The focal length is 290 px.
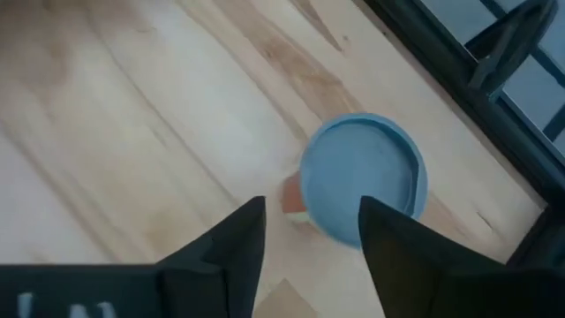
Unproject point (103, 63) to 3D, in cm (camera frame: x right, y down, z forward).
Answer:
(-11.4, -6.1, 17.7)

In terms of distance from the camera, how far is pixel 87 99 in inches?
6.73

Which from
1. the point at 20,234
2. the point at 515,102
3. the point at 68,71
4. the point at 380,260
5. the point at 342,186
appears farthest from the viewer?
the point at 515,102

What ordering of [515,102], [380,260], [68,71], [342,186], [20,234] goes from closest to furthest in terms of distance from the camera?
[380,260]
[342,186]
[20,234]
[68,71]
[515,102]

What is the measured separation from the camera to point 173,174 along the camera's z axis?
17.0 cm

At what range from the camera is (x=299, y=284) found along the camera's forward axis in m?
0.168

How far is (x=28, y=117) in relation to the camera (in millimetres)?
163

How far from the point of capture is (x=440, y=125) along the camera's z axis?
20.6 centimetres

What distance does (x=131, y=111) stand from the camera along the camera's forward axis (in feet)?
0.569

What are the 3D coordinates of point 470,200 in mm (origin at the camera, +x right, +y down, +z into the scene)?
(128, 28, 197)

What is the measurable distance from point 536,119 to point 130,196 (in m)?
0.270

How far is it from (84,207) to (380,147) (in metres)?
0.162

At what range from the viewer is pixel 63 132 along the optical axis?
0.541 ft

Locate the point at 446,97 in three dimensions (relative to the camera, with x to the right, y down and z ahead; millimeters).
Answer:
(119, -47, 212)

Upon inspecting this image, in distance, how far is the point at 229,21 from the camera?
0.645 feet

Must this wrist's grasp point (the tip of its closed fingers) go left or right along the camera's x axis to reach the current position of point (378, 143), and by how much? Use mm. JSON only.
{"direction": "right", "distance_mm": 32}

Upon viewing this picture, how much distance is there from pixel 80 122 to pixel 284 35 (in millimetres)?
141

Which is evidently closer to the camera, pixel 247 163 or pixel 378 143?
pixel 378 143

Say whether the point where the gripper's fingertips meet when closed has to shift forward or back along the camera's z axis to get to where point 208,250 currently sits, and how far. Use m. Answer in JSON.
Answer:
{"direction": "back", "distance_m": 0.046}

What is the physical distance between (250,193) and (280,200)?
19 millimetres

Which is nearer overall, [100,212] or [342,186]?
[342,186]

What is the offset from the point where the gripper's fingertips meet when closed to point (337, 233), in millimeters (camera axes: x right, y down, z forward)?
(11, 13, 13)

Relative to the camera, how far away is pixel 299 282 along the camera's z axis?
0.168m

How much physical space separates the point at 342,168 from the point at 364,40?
127 mm

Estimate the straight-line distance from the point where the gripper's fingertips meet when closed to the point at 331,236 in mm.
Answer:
20

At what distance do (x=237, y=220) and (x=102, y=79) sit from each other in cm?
15.2
